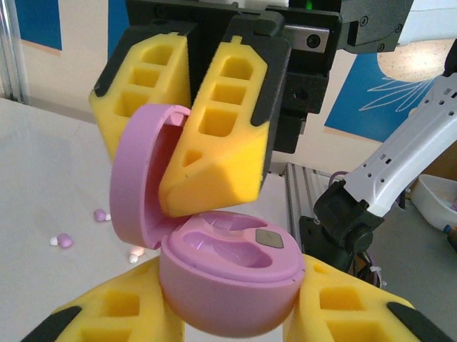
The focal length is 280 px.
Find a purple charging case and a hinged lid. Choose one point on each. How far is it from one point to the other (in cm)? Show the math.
Purple charging case: pixel (228, 292), depth ≈ 6.3 cm
Hinged lid: pixel (136, 185), depth ≈ 7.0 cm
Gap in the image plane ≈ 3.3 cm
Depth gap = 7.0 - 6.3 = 0.7 cm
Distance = sqrt(gap in the image plane^2 + depth gap^2) = sqrt(3.3^2 + 0.7^2) = 3.4 cm
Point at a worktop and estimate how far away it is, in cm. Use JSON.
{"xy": [43, 164], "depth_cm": 51.6}
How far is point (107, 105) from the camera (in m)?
0.092
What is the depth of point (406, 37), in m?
0.222
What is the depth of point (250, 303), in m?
0.064
